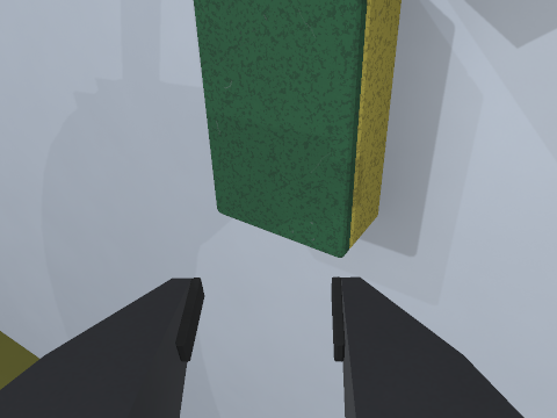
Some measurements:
does pixel <243, 264> exceed 60 cm in distance from the camera
=> No.
How far back from the lens is pixel <194, 22>? Reply in plain English.
=> Looks like 22.9 cm.
I'd like the distance from the camera to the sponge at <298, 113>. Reply in plain English.
=> Around 17.5 cm.
For this image, is pixel <403, 262> less than 50 cm away from the camera?
=> Yes.
Quick one: pixel <381, 233> nearer the lens than pixel <247, 7>?
=> No.
